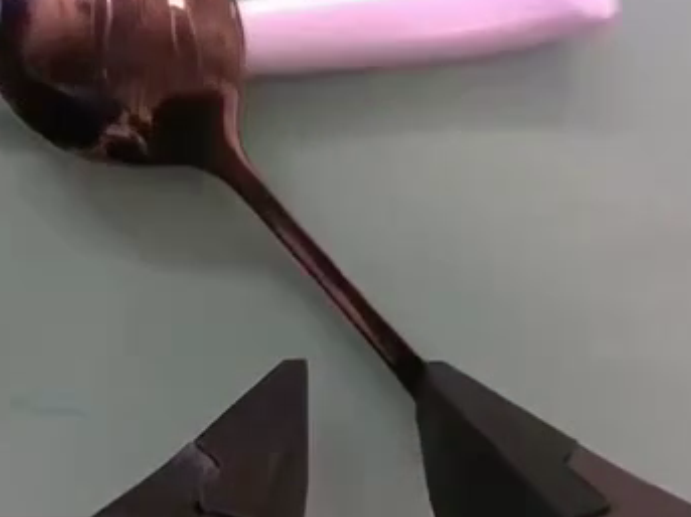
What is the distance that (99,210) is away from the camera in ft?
0.364

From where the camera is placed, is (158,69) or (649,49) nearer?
(158,69)

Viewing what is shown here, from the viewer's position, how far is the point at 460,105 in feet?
0.392

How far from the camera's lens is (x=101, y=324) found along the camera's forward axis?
112 millimetres

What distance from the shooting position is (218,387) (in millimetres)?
116

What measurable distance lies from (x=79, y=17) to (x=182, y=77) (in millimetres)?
17

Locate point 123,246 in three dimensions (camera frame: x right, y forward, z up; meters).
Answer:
(-0.039, 0.112, 0.002)

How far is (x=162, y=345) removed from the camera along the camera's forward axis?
0.114 metres

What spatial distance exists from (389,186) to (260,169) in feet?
0.076

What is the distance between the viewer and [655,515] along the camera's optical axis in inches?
2.35

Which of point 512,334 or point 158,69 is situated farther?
point 512,334

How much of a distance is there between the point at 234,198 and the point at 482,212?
0.045m

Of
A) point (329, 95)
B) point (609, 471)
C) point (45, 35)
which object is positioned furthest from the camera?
point (329, 95)

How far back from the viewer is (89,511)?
114mm

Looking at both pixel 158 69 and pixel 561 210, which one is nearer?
pixel 158 69

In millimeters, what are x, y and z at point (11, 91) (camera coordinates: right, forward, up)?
(-53, 100, 26)

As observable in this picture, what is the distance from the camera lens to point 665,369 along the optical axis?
0.419 ft

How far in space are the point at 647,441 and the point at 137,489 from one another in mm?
103

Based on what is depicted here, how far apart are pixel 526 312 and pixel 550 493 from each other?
6.3cm

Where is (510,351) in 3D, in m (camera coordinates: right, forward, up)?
(0.031, 0.124, -0.017)

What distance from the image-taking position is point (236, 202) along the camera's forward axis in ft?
0.376

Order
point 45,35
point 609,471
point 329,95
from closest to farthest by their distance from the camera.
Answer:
1. point 609,471
2. point 45,35
3. point 329,95
